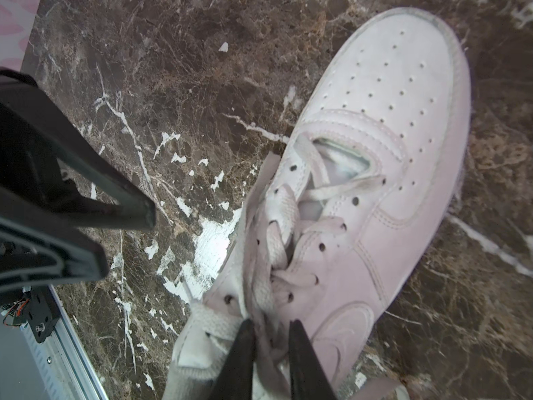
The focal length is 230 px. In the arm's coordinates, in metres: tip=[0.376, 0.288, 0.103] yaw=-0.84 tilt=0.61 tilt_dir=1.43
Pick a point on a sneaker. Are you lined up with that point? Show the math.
Sneaker: at (346, 206)
Where the gripper would land if lowered vertically: (269, 333)
Offset right in the image ≈ 0.029 m
Offset up in the image ≈ 0.048 m
Image right, in the arm's axes = (cos(yaw), sin(yaw)) = (cos(-0.84), sin(-0.84)) = (0.667, -0.745)
Image up, in the arm's axes = (-sin(yaw), cos(yaw)) = (0.745, 0.667)
Move = offset right × image right + offset up × image up = 0.029 × (0.667, -0.745) + 0.048 × (0.745, 0.667) = (0.055, 0.010) m
Target = tip + move = (0.376, 0.288) + (0.055, 0.010) = (0.431, 0.298) m
Length of the move = √(0.055² + 0.010²) = 0.056 m
Lined up (within 0.02 m)? 0.056 ≥ 0.02, so no
